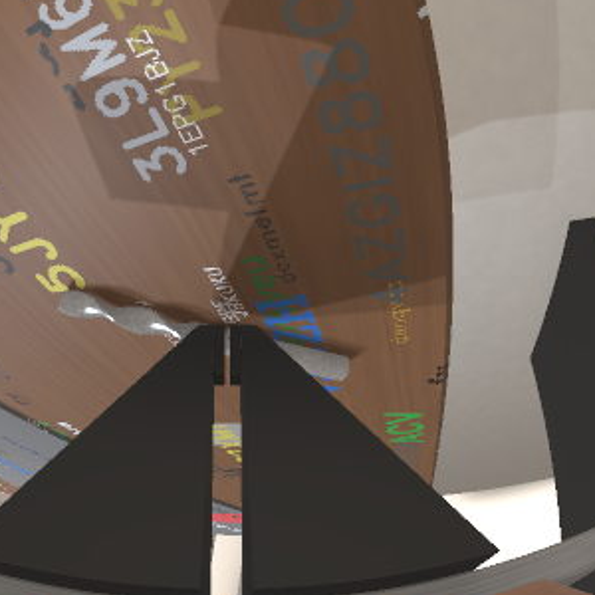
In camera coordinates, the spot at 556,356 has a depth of 142.7 centimetres.
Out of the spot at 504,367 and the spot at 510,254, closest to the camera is the spot at 510,254.
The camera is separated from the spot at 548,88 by 83.5 centimetres.
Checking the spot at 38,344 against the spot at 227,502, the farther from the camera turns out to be the spot at 227,502.
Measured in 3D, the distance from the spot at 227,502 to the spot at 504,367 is 190.5 centimetres.
